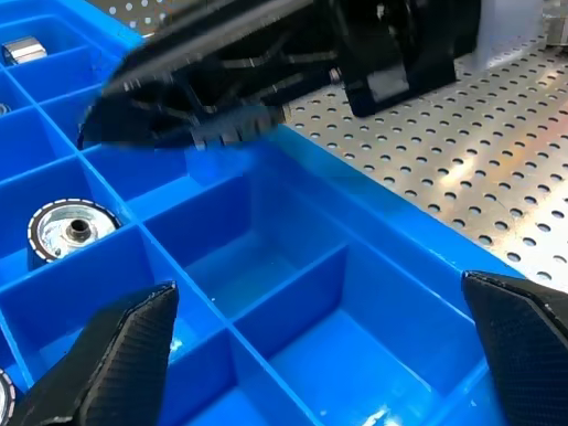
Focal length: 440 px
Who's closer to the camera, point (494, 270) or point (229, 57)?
Looks like point (229, 57).
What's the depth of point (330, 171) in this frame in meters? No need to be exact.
0.17m or so.
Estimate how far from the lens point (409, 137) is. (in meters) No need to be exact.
I'd say 0.33m.
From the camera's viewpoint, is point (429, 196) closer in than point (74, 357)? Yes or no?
no
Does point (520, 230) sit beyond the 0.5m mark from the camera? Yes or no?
no
